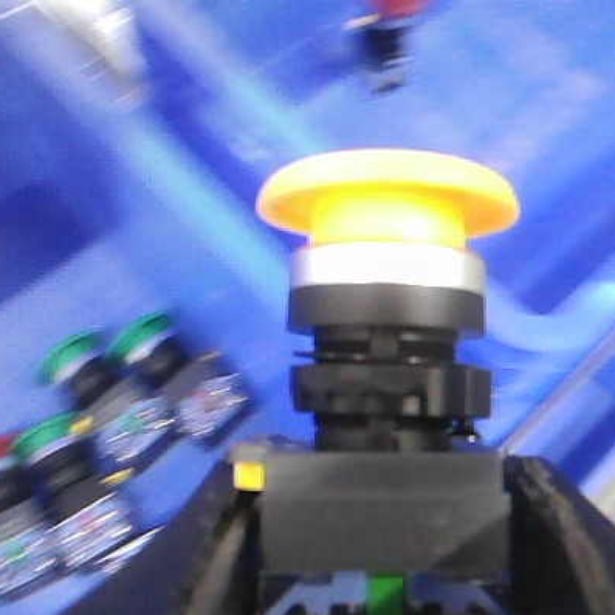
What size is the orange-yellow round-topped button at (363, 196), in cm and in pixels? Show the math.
True span ≈ 3.3 cm
Opposite edges: (259, 193), (516, 201)
Span in pixels = sqrt((516 - 259)^2 + (201 - 193)^2) = 257 px
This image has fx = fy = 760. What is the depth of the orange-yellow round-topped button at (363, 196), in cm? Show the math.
Depth = focal length * true span / span in pixels = 760 * 3.3 / 257 = 9.8 cm
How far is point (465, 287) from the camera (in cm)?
9.6
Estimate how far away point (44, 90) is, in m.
0.345
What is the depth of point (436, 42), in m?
0.569
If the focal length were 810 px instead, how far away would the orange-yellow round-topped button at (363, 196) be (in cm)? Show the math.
Depth = focal length * true span / span in pixels = 810 * 3.3 / 257 = 10.4 cm
